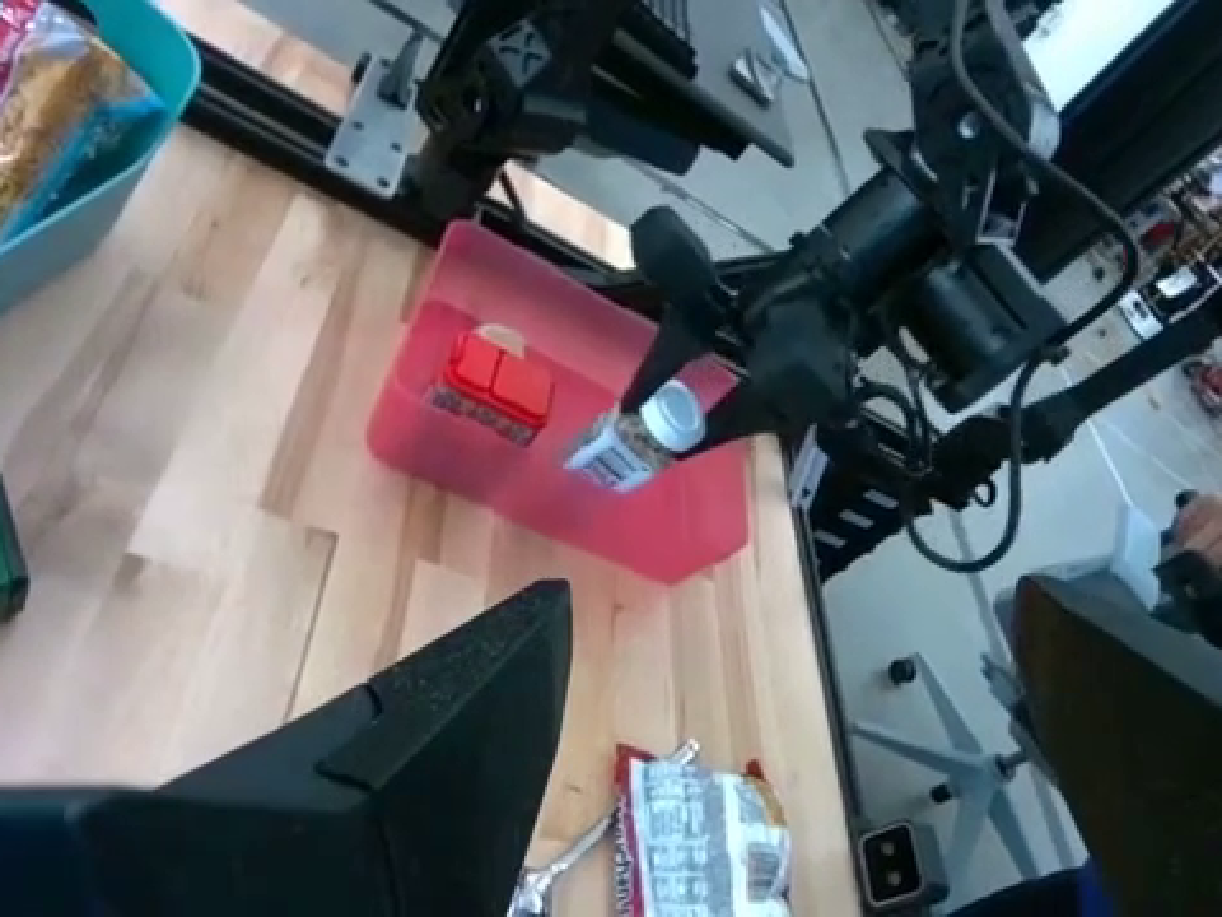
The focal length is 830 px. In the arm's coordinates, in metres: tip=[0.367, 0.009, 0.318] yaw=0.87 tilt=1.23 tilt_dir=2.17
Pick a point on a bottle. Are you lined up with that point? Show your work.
Bottle: pixel (619, 444)
Going straight down, the gripper lands: below the picture
Error right in the picture ≈ 0.089 m
Error up in the picture ≈ 0.291 m
Picture right, in the arm's axes = (cos(yaw), sin(yaw)) = (cos(0.87), sin(0.87)) = (0.645, 0.764)
Picture up, in the arm's axes = (-sin(yaw), cos(yaw)) = (-0.764, 0.645)
Move = error right · picture right + error up · picture up = 0.089 · (0.645, 0.764) + 0.291 · (-0.764, 0.645) = (-0.165, 0.256) m
Target = tip + move = (0.367, 0.009) + (-0.165, 0.256) = (0.202, 0.265) m
Length of the move = √((-0.165)² + 0.256²) = 0.305 m
Lined up (within 0.02 m)? 0.305 ≥ 0.02, so no
